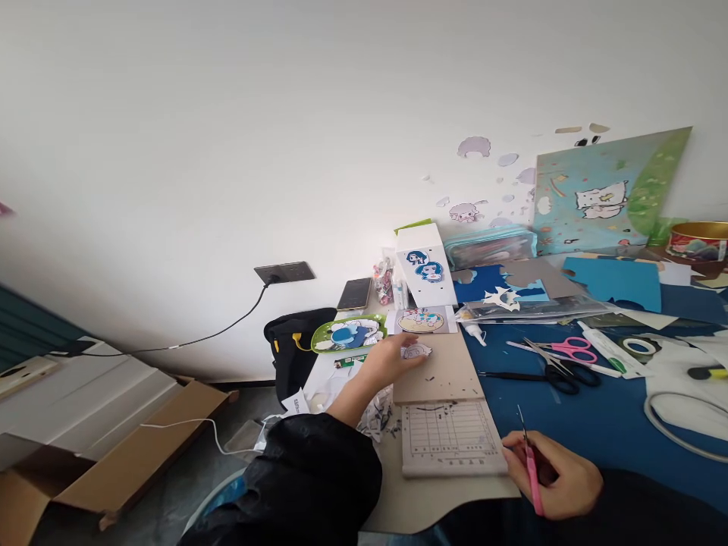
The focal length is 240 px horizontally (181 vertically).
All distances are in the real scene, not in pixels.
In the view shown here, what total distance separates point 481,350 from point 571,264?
1.120ft

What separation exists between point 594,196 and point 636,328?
390 millimetres

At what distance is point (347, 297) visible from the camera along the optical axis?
0.675m

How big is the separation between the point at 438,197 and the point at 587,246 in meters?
0.435

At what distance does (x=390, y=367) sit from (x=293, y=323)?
579mm

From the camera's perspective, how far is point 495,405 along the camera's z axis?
329 mm

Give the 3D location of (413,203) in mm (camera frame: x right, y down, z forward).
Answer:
(127, -233, 589)

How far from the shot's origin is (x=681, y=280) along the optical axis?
0.396 meters

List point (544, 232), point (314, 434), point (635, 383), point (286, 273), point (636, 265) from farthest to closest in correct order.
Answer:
point (286, 273), point (544, 232), point (636, 265), point (635, 383), point (314, 434)

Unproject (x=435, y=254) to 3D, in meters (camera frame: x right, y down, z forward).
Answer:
(0.141, -0.047, 0.456)

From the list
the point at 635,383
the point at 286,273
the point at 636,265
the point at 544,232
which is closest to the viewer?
the point at 635,383

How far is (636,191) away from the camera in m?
0.469

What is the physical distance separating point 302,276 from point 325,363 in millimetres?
427

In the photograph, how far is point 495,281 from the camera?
1.557 feet

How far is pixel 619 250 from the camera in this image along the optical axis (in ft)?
1.840

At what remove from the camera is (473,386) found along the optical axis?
349mm

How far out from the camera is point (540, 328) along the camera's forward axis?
42.9 centimetres

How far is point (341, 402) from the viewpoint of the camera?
298 millimetres

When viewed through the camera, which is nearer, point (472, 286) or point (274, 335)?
point (472, 286)

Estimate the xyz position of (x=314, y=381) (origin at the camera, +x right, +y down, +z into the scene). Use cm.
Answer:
(-8.9, 26.8, 46.7)

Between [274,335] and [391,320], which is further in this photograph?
[274,335]

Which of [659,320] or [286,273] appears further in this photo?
[286,273]

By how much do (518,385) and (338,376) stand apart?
30.6 centimetres
